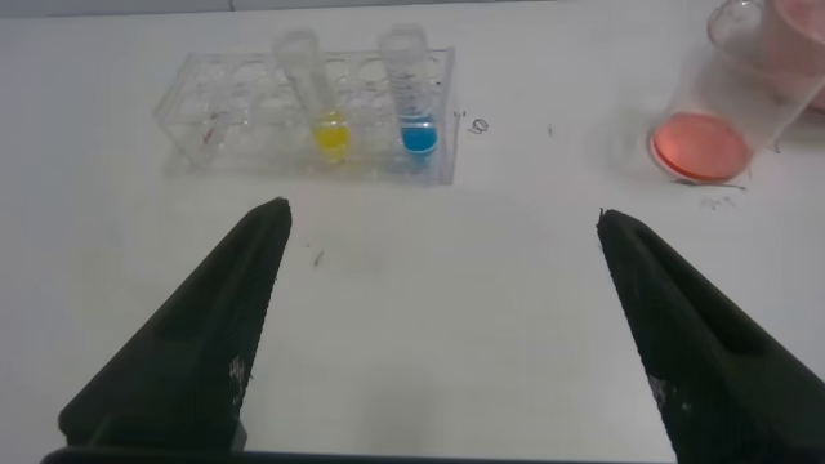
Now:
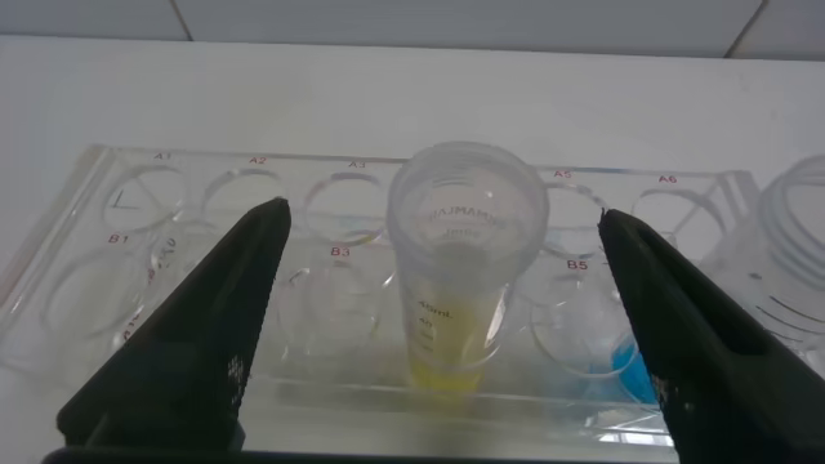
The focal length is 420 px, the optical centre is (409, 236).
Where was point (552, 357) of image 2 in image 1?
[393, 153]
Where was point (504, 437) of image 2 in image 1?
[365, 185]
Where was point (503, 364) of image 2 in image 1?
[371, 157]
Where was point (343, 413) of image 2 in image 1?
[296, 178]
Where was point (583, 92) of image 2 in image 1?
[458, 27]
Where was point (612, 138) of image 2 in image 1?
[465, 53]
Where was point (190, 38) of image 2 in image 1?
[233, 9]
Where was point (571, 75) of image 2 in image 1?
[454, 17]
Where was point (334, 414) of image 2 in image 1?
[292, 179]
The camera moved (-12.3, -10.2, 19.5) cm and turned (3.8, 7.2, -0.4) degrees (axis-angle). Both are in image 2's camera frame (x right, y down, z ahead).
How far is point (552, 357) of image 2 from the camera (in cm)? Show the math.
Same point in image 1: (393, 153)
Lens distortion: small
Without the rotation = (393, 153) rotated by (-3.8, -7.2, 0.4) degrees = (341, 180)
Disparity in x = 341 - 552 = -211 px
Pixels from centre = 341 - 409 = -68 px
Depth = (focal length × move right - pixels from centre × move ahead) / disparity = (420 × (-12.3) - (-68) × 19.5) / (-211) = (-5166 - (-1326)) / (-211) = -3840 / (-211) = 18.2 cm
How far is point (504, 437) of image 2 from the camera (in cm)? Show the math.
Same point in image 1: (365, 185)
Lens distortion: small
Without the rotation = (365, 185) rotated by (-3.8, -7.2, 0.4) degrees = (311, 212)
Disparity in y = 212 - 437 = -225 px
Pixels from centre = 212 - 236 = -24 px
Depth = (focal length × move down - pixels from centre × move ahead) / disparity = (420 × (-10.2) - (-24) × 19.5) / (-225) = (-4284 - (-468)) / (-225) = -3816 / (-225) = 17.0 cm
